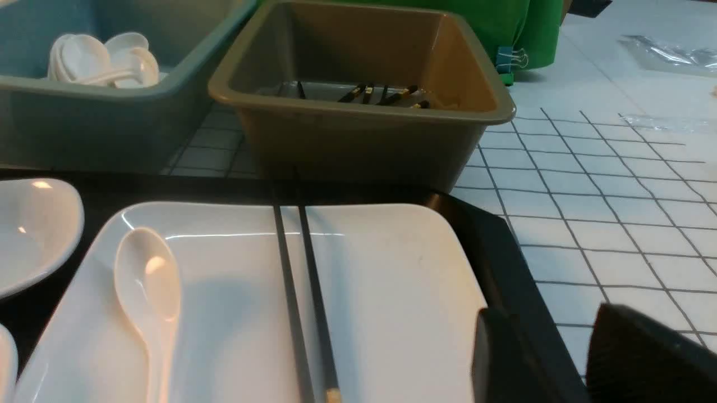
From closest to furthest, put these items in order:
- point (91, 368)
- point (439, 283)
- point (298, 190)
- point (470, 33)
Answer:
point (91, 368)
point (439, 283)
point (298, 190)
point (470, 33)

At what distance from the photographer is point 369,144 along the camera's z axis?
385 mm

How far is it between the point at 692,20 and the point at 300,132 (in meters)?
1.020

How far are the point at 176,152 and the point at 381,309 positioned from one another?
26.6 centimetres

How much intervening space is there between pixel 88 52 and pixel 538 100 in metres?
0.498

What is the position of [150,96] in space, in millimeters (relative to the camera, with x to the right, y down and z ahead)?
(-143, -73, 357)

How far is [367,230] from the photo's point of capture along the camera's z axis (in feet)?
1.188

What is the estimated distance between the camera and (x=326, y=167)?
405mm

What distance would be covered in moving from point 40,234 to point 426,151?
273 millimetres

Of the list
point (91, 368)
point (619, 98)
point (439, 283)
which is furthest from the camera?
point (619, 98)

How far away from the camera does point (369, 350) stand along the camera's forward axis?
0.282 m

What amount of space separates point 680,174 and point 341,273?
36.7cm

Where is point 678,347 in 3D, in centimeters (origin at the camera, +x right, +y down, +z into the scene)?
(5.7, 2.6, 9.0)

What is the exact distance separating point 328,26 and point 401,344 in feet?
1.401

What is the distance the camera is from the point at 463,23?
561 millimetres

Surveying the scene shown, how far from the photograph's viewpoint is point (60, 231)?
1.086 feet

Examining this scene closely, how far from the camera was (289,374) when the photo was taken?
26.7cm

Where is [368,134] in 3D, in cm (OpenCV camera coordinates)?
(0.7, -5.0, 37.5)

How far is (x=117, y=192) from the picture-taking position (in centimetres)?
39.9

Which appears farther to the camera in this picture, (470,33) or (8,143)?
(470,33)

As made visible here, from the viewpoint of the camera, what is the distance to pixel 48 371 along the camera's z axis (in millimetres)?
254

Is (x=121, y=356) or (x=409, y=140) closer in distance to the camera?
(x=121, y=356)
